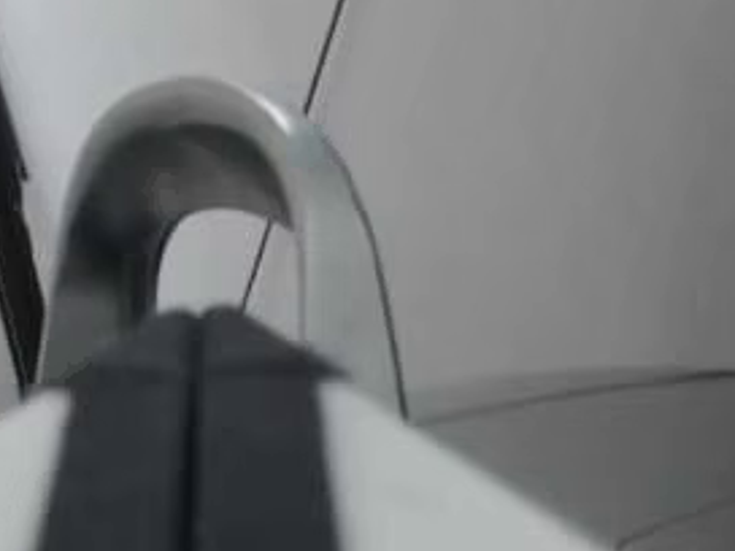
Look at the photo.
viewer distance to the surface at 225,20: 62.9 cm
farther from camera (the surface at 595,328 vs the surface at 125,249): The surface at 595,328
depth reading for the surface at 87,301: 31.6 cm
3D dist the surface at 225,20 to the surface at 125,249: 32.7 cm
